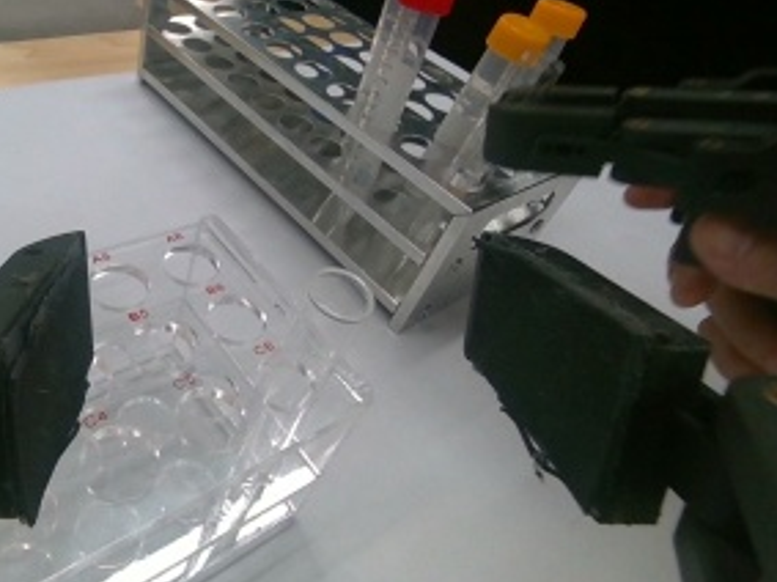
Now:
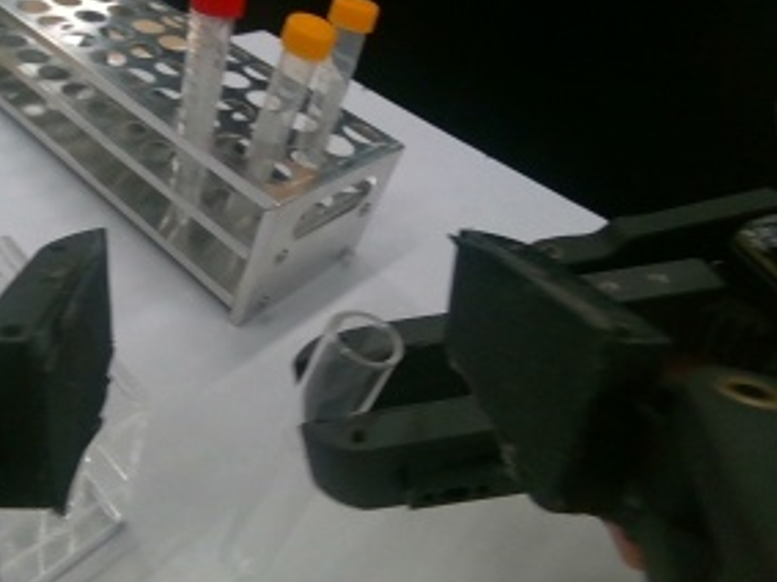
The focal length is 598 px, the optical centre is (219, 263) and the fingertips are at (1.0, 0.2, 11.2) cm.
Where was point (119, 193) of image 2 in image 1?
[277, 185]
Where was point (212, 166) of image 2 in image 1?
[397, 165]
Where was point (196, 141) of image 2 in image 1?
[379, 139]
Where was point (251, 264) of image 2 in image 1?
[426, 269]
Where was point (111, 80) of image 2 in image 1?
[288, 72]
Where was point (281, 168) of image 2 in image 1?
[470, 173]
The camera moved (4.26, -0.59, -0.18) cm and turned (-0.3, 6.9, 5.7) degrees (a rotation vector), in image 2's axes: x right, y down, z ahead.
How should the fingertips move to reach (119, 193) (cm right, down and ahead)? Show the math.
In image 1: (277, 185)
Lens distortion: small
With the camera's turn undone = (277, 185) rotated by (0.3, -6.9, -5.7) degrees = (197, 180)
Shift in x = 197 - 119 = 78 px
Pixels from centre = 197 - 219 = -22 px
Depth = (focal length × move right - pixels from centre × move ahead) / shift = (598 × 4.26 - (-22) × (-0.18)) / 78 = (2547.48 - 3.96) / 78 = 2543.52 / 78 = 32.6 cm
Right of the camera = (x - centre x) × depth / focal length = (119 - 219) × 32.6 / 598 = -5.5 cm
Down from the camera = (y - centre y) × depth / focal length = (193 - 263) × 32.6 / 598 = -3.8 cm
Offset = (right, down, depth) - fingertips = (-5.5, -3.8, 32.6) - (1.0, 0.2, 11.2) = (-6.5, -4.0, 21.4) cm
Between the fingers? no
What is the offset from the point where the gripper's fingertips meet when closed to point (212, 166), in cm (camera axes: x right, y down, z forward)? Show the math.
In image 1: (397, 165)
Lens distortion: small
With the camera's turn undone = (397, 165) rotated by (0.3, -6.9, -5.7) degrees = (311, 151)
Shift in x = 311 - 212 = 99 px
Pixels from centre = 311 - 219 = 92 px
Depth = (focal length × move right - pixels from centre × move ahead) / shift = (598 × 4.26 - 92 × (-0.18)) / 99 = (2547.48 - (-16.56)) / 99 = 2564.04 / 99 = 25.9 cm
Right of the camera = (x - centre x) × depth / focal length = (212 - 219) × 25.9 / 598 = -0.3 cm
Down from the camera = (y - centre y) × depth / focal length = (166 - 263) × 25.9 / 598 = -4.2 cm
Offset = (right, down, depth) - fingertips = (-0.3, -4.2, 25.9) - (1.0, 0.2, 11.2) = (-1.3, -4.4, 14.7) cm
Between the fingers? no
